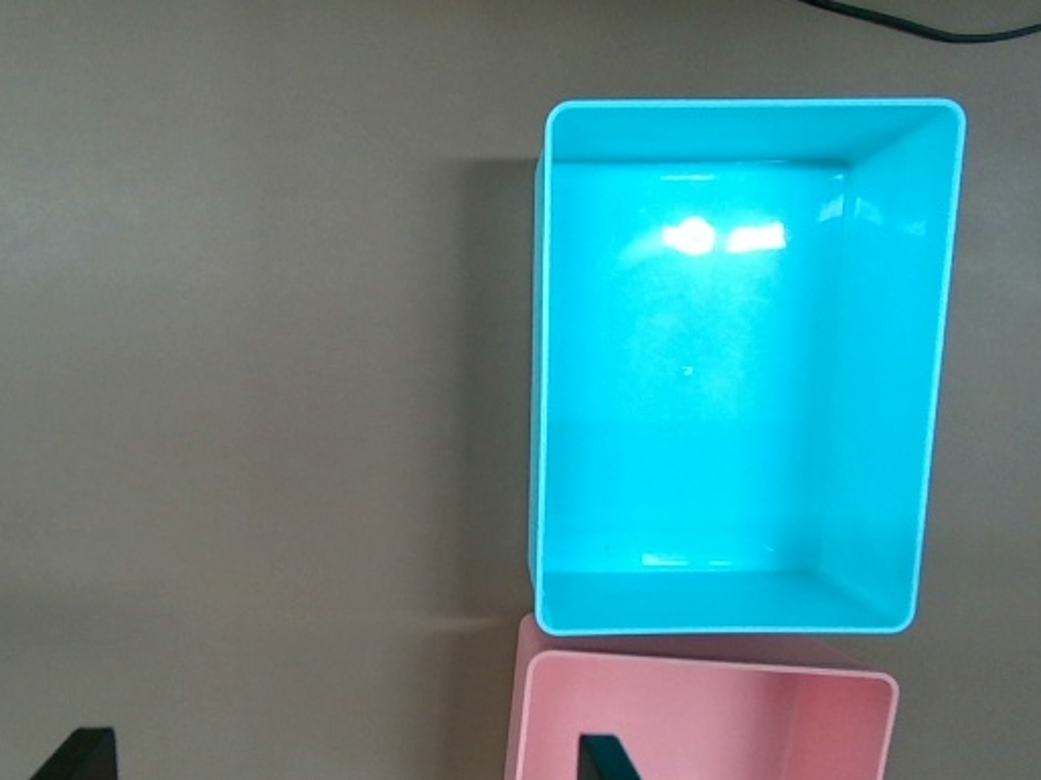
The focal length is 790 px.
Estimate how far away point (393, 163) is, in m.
0.504
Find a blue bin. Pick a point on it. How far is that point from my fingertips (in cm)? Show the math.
Where the fingertips would meet: pixel (354, 750), depth ≈ 16.4 cm
Blue bin: pixel (746, 254), depth ≈ 52.7 cm
Ahead = object depth − fingertip depth = 52.7 − 16.4 = 36.3 cm
Right of the fingertips ≈ 24.0 cm
Down from the fingertips ≈ -20.2 cm
Straight-line distance = √(ahead² + right² + down²) = √(36.3² + 24.0² + (-20.2)²) = 48.0 cm
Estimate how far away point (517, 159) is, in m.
0.507
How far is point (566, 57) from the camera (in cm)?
49.7
